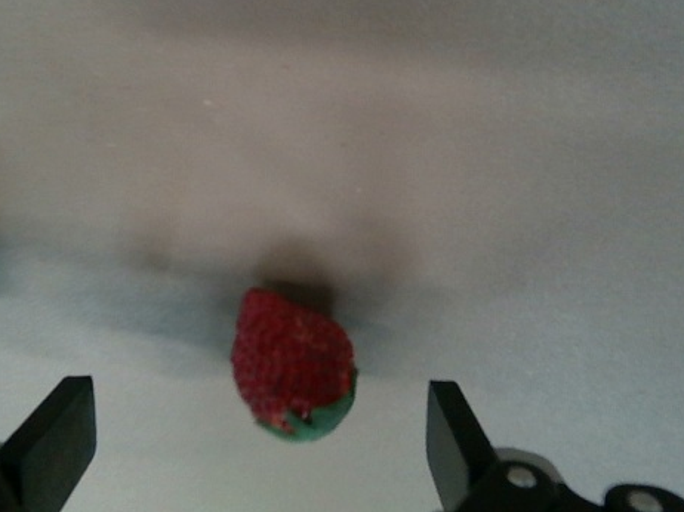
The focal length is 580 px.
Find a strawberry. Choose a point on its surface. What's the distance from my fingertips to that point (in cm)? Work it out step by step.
Where the fingertips would meet: at (266, 391), depth ≈ 16.4 cm
Strawberry: at (292, 354), depth ≈ 13.7 cm
Forward = object depth - fingertip depth = 13.7 - 16.4 = -2.7 cm
Right of the fingertips ≈ 0.8 cm
Down from the fingertips ≈ -1.9 cm
Straight-line distance = √(forward² + right² + down²) = √((-2.7)² + 0.8² + (-1.9)²) = 3.4 cm
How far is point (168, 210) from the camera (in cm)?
13.9
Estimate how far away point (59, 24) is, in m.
0.114
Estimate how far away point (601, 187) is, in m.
0.128
